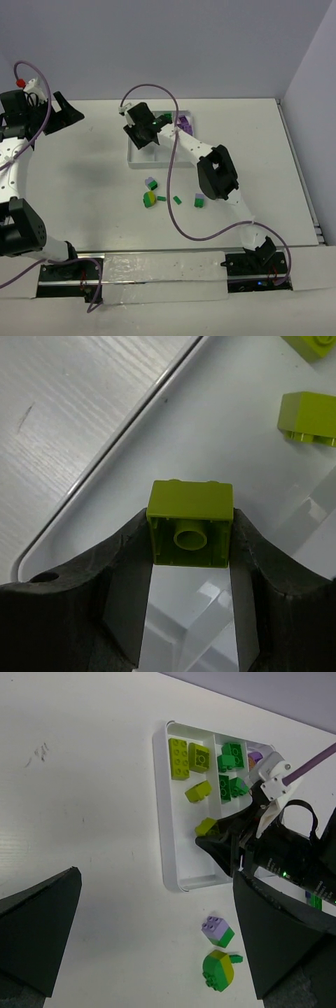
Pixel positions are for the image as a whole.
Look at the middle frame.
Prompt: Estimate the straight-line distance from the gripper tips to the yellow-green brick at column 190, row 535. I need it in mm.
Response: Around 15mm.

